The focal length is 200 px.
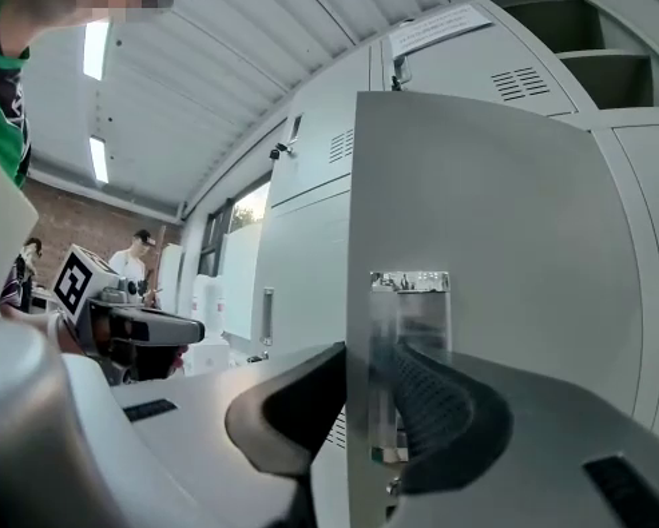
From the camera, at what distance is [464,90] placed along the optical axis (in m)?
0.182

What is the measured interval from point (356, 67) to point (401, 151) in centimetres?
46.9

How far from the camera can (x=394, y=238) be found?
109 millimetres

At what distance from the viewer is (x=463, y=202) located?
0.103 metres

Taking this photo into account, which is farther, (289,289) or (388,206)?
(289,289)

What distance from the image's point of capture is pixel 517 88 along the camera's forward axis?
0.130 metres

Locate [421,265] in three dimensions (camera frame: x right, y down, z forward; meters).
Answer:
(0.051, 0.001, 0.105)

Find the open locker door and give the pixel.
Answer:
(500, 219)

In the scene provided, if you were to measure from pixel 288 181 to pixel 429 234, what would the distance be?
39.1cm

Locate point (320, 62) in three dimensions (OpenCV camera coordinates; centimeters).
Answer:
(-15.3, -156.5, 116.7)

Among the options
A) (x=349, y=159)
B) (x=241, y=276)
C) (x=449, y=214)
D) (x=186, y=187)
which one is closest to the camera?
(x=449, y=214)

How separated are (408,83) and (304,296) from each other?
0.404m

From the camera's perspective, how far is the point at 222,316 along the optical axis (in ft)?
5.019

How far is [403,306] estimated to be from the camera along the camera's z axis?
0.105 metres

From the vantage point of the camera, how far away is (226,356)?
1480 millimetres

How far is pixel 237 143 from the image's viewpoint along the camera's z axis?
6.894 feet

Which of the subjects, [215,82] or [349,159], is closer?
[349,159]

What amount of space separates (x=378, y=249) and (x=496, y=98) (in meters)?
0.273
